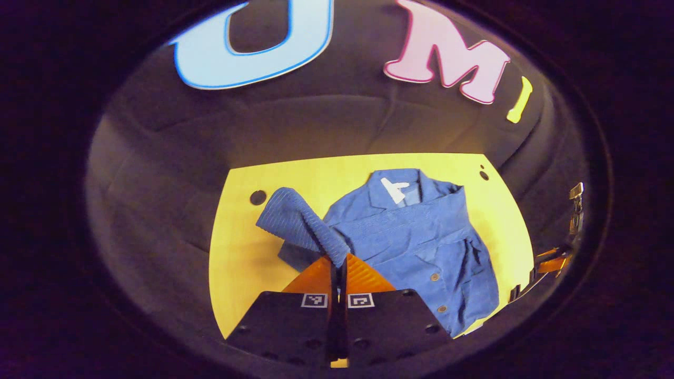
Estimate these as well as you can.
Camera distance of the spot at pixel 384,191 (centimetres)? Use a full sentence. The spot at pixel 384,191 sits 49.2 cm from the camera.
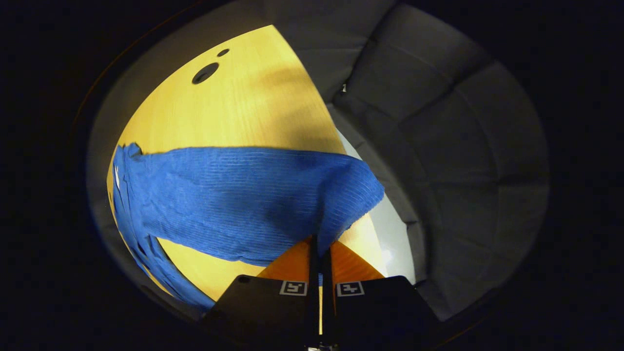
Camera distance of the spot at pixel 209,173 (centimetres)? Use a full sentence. The spot at pixel 209,173 sits 13.2 cm from the camera.
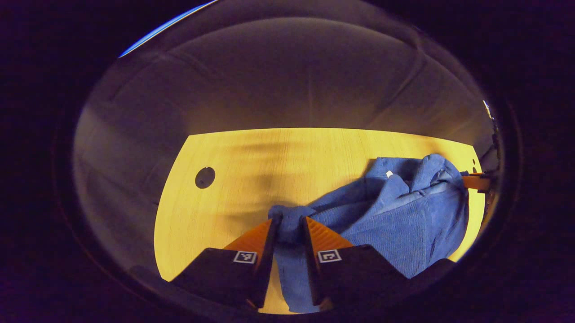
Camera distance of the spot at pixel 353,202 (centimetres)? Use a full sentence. The spot at pixel 353,202 sits 15.9 cm from the camera.
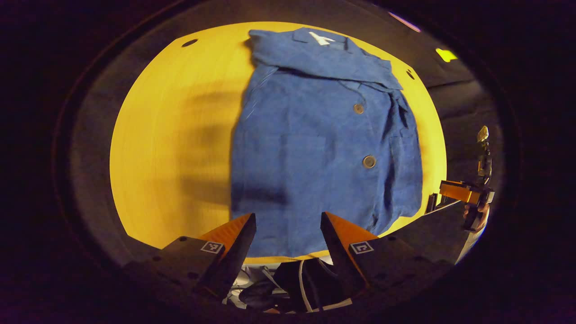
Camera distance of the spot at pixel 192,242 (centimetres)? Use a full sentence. The spot at pixel 192,242 sits 6.7 cm from the camera.
